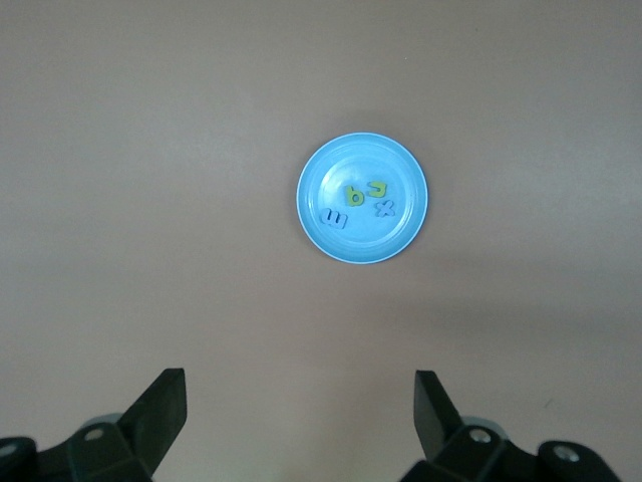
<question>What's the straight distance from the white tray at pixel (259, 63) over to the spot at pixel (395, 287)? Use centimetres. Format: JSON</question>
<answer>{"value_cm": null}</answer>
